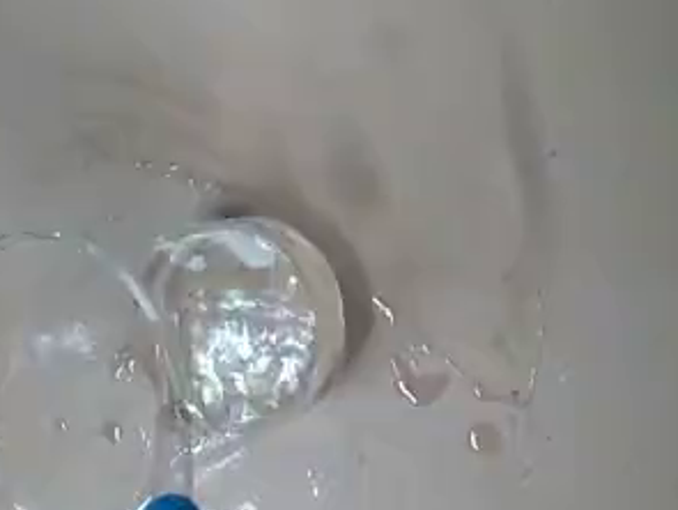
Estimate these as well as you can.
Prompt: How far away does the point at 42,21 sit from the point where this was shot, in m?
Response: about 0.381 m

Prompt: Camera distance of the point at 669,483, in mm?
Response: about 298 mm

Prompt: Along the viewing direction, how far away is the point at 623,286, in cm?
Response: about 29.9 cm

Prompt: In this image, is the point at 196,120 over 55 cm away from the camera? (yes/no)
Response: no

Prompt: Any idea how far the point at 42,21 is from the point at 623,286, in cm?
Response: about 25.8 cm

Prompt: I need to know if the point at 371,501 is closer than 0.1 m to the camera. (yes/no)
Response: no

